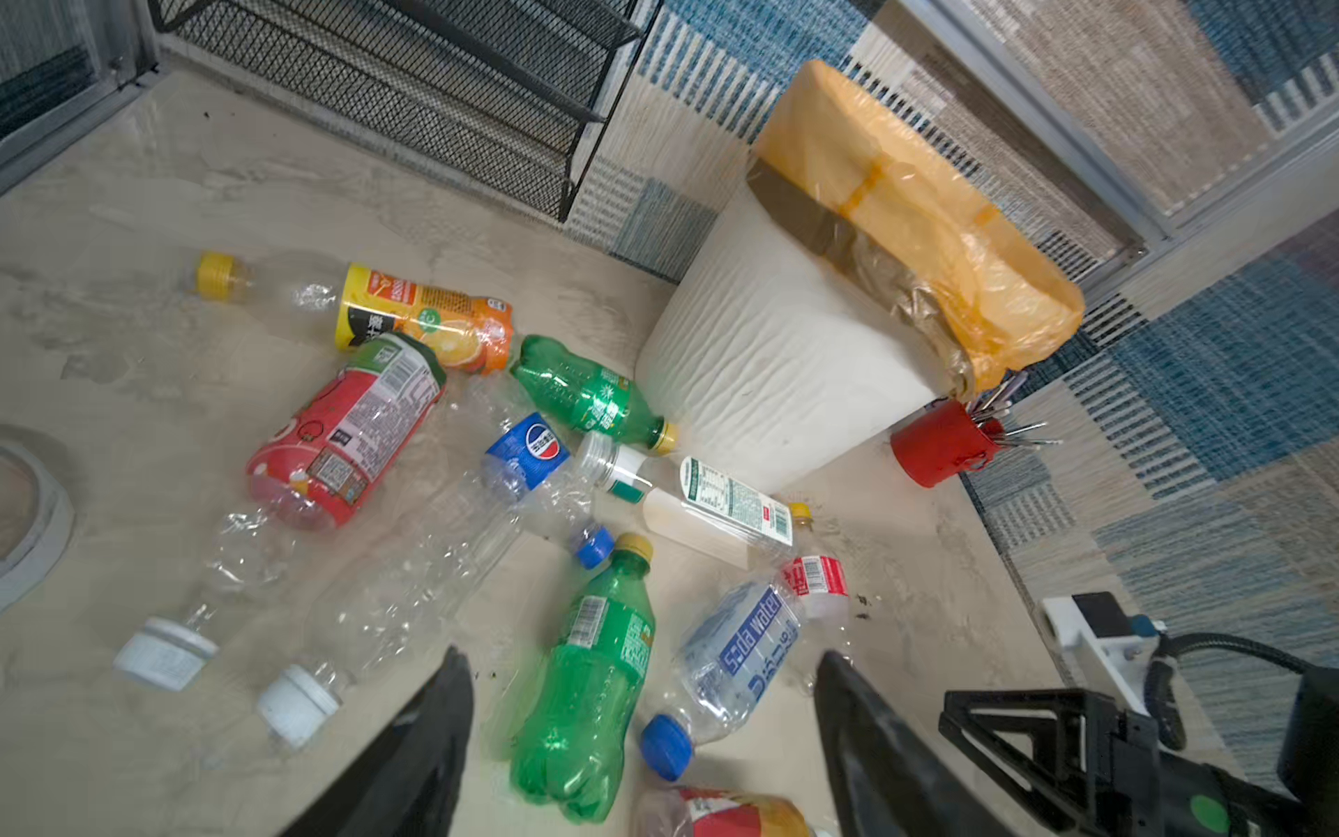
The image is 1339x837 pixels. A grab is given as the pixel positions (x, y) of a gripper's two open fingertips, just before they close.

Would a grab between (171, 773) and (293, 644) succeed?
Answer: No

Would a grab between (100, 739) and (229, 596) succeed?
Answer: Yes

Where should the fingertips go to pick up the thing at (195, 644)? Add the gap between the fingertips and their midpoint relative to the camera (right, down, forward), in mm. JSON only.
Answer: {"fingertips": [[128, 716], [218, 617]], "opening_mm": 44, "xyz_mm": [-225, 117, 226]}

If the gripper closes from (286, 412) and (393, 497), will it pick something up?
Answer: Yes

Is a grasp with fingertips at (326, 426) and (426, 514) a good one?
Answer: No

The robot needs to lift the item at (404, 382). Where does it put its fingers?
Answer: [[282, 416], [402, 480]]

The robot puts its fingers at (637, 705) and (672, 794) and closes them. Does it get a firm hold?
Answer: Yes

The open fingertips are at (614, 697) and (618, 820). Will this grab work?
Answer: No

